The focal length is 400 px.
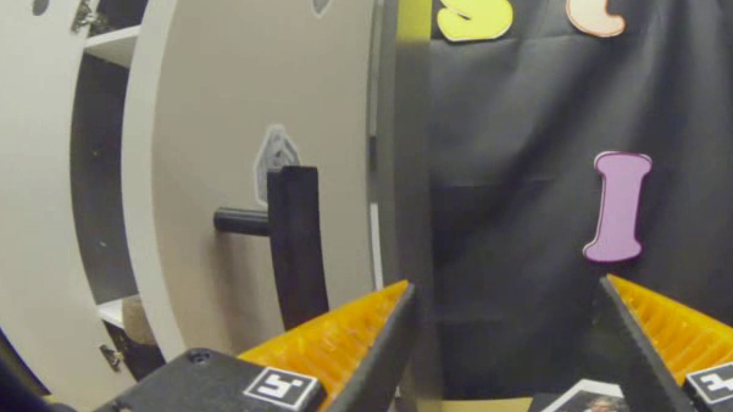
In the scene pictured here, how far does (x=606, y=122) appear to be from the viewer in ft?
2.466

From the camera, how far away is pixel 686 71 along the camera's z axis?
67.1 cm

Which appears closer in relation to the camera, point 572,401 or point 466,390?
point 572,401

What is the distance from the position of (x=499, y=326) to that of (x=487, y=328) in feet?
0.098

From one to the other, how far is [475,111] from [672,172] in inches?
20.08

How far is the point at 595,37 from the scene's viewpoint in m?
0.751

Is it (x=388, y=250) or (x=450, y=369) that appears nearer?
(x=388, y=250)

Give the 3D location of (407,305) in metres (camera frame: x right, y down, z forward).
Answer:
(0.014, 0.045, 0.152)

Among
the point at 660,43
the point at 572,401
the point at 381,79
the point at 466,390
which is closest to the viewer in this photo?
the point at 381,79

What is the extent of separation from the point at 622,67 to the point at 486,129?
0.397m

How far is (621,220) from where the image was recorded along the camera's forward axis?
0.748m

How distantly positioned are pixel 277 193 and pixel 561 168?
78.8 cm

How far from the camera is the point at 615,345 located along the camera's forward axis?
10.6cm

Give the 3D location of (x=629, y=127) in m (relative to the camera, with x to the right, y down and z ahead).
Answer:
(0.598, -0.190, 0.731)

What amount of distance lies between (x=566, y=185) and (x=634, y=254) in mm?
253

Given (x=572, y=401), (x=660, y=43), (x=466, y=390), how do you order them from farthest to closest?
(x=466, y=390) > (x=660, y=43) > (x=572, y=401)

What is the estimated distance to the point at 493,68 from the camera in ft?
2.689

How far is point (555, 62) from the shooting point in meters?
0.772

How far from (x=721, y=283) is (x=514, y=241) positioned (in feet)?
1.832

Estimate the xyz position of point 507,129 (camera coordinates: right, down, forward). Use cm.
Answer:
(31.1, -19.0, 80.9)

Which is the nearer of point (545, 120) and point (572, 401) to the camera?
point (572, 401)

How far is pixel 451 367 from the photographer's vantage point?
0.912m

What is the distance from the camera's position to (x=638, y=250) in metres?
0.738
